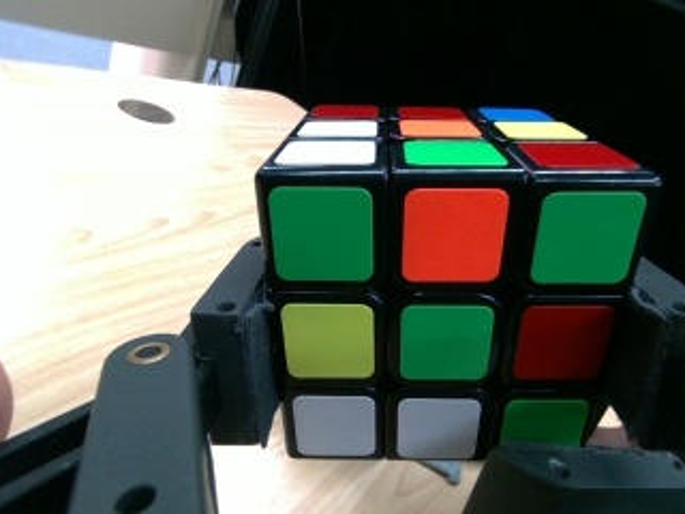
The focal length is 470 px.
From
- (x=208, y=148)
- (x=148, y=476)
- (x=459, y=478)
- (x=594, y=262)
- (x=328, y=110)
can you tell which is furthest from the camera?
(x=208, y=148)

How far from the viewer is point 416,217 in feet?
0.243

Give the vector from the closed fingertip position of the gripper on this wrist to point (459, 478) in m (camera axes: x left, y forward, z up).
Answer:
(-0.040, 0.120, -0.106)

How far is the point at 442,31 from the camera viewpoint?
1178 millimetres

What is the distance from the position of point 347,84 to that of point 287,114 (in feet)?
2.731

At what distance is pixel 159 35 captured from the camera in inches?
65.69

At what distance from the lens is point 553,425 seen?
0.088 m

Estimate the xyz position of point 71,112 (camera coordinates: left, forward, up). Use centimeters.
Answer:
(21.8, 39.4, 11.7)

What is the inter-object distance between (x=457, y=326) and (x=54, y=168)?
0.328 meters

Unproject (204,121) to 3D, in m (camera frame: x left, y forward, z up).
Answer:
(0.139, 0.485, 0.138)

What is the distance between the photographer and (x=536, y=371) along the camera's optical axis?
0.275 feet

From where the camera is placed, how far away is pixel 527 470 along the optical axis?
0.076 metres

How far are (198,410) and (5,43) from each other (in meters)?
1.752

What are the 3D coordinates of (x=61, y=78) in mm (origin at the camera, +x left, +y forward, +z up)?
(250, 436, 160)

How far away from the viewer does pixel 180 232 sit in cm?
31.8

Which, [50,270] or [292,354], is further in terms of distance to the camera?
[50,270]

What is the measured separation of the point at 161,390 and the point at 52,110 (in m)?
0.400

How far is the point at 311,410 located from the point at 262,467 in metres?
0.126

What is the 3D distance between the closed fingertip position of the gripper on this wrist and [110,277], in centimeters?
20.6

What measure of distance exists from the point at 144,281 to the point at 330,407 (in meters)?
0.206

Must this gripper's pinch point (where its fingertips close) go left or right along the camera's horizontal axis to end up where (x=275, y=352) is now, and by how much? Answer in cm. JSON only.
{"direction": "left", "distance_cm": 3.2}

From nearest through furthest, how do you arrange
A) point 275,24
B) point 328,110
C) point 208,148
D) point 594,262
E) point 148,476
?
point 148,476
point 594,262
point 328,110
point 208,148
point 275,24

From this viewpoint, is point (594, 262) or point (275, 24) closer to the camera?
point (594, 262)

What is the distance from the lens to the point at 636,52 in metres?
0.922

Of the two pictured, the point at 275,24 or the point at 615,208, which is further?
the point at 275,24

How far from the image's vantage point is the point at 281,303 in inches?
3.30

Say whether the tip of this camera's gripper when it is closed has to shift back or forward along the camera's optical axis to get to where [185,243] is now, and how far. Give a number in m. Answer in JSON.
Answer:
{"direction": "forward", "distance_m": 0.197}
